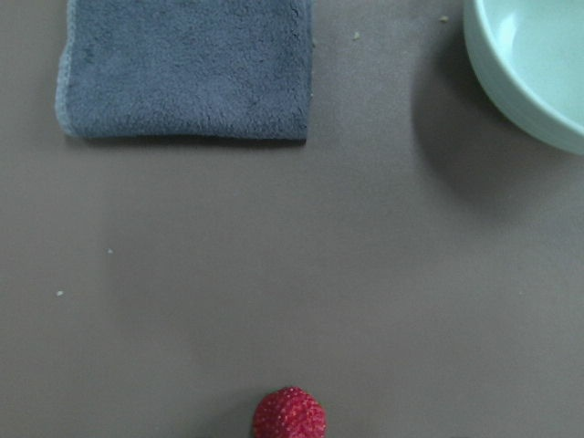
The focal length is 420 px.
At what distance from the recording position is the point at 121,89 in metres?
0.204

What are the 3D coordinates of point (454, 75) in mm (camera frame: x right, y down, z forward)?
(83, -73, 215)

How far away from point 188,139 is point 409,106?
0.114 m

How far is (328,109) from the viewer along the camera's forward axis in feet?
0.708

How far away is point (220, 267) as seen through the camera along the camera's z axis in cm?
20.9

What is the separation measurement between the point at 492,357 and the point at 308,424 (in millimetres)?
93

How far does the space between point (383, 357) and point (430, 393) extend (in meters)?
0.027

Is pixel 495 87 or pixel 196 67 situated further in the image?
pixel 196 67

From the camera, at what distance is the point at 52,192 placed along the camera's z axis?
0.707 feet

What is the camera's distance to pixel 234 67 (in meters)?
0.208

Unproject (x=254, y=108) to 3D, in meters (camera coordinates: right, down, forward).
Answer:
(-0.019, -0.053, 0.204)

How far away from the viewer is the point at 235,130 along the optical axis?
20.5 cm

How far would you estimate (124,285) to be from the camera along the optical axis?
209mm

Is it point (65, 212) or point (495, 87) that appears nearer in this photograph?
point (495, 87)

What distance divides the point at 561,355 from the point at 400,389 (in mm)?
78

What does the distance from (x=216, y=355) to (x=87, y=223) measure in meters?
0.093

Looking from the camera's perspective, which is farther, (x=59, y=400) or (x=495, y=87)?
(x=59, y=400)

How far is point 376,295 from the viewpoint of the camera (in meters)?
0.205

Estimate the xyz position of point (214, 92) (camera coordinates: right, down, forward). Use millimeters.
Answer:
(-38, -61, 205)

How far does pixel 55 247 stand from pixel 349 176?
153mm

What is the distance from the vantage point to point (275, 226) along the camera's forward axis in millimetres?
210
